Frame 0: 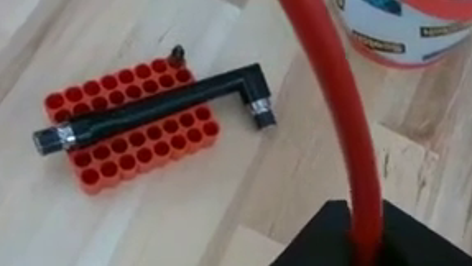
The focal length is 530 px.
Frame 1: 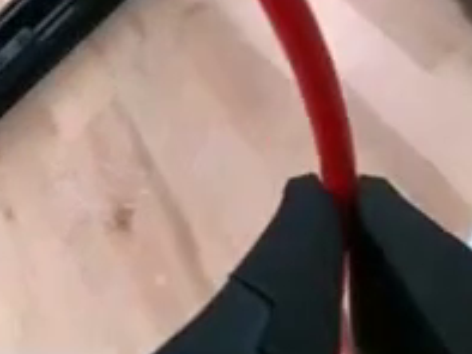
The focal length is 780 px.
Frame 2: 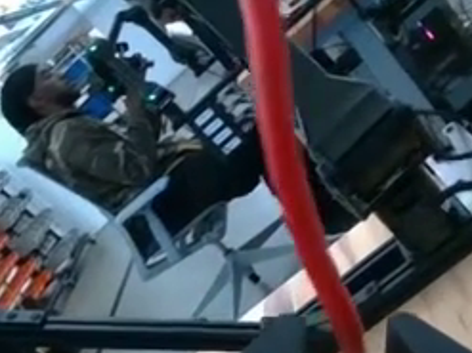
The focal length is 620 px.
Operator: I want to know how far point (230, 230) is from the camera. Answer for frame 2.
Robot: approx. 113.8 inches
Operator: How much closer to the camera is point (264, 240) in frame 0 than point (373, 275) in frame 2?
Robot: 12.1 inches
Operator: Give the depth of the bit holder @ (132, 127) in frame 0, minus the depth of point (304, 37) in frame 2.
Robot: -65.1 inches
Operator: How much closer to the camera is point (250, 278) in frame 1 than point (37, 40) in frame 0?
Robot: 7.3 inches
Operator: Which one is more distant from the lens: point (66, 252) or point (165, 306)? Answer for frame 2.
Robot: point (66, 252)
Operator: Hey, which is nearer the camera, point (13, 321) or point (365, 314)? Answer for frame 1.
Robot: point (365, 314)
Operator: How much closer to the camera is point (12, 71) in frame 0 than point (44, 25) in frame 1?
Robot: 10.2 inches
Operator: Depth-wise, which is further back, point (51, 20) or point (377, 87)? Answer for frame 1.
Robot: point (51, 20)
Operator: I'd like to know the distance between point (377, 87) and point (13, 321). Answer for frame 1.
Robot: approx. 9.0 inches
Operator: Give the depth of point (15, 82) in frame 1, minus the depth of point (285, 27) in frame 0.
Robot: 8.7 inches
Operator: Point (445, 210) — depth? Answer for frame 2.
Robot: approx. 19.7 inches
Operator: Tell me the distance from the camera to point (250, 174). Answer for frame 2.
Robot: approx. 89.3 inches
